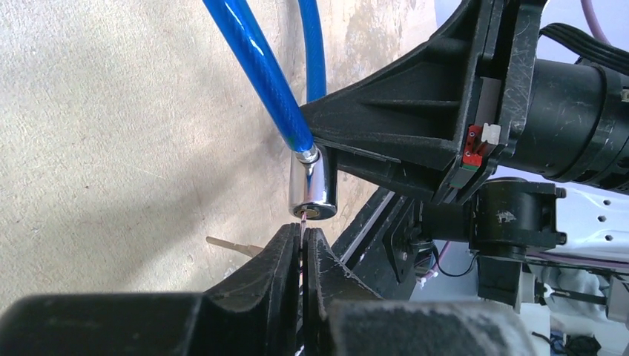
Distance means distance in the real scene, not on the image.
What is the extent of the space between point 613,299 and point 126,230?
878 millimetres

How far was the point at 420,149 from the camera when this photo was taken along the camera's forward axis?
0.14 m

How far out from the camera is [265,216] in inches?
8.36

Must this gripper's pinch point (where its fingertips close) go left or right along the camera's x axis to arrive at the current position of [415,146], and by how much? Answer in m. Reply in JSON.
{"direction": "right", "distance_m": 0.049}

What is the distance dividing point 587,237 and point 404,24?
1.037ft

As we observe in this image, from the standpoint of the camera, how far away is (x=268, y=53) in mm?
108

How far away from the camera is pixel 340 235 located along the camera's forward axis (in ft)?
0.94

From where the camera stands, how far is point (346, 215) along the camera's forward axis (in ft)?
0.97

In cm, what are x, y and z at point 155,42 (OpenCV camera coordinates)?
(-7.9, -6.6, 15.1)

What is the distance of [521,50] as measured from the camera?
5.55 inches

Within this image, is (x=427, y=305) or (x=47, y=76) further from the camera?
(x=47, y=76)

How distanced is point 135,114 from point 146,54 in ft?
0.10

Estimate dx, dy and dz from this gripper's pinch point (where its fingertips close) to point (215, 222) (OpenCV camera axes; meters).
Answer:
(-0.051, 0.000, 0.032)

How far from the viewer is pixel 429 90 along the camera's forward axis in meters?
0.16

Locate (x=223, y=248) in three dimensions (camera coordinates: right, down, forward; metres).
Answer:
(-0.056, 0.040, 0.185)

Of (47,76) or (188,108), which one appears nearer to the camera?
(47,76)

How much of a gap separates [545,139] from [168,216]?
0.18 meters

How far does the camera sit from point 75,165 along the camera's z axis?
126 mm

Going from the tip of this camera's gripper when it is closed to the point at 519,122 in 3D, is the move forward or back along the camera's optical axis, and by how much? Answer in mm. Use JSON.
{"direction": "back", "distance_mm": 19}

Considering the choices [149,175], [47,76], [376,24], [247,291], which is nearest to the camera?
[247,291]

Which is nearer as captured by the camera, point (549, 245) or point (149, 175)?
point (149, 175)

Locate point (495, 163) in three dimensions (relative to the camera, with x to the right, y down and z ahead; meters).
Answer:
(0.076, -0.007, 0.137)

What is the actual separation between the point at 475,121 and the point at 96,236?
0.17 m

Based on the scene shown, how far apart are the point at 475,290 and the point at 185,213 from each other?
775 mm

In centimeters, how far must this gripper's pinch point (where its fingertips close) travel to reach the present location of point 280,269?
5.8

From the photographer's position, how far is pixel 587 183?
0.16 metres

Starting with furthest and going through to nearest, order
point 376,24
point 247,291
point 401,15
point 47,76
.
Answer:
point 401,15, point 376,24, point 47,76, point 247,291
